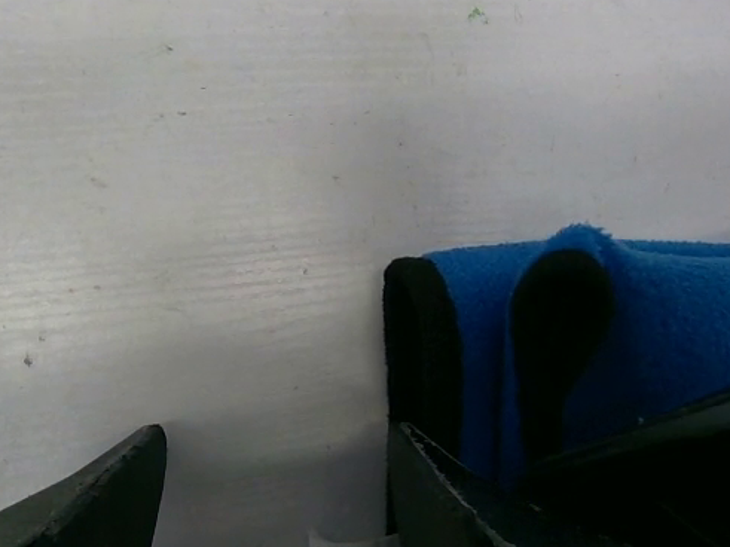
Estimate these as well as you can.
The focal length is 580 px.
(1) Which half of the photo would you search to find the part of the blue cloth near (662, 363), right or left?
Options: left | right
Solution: right
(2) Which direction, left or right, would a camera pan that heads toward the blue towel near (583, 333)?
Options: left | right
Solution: right
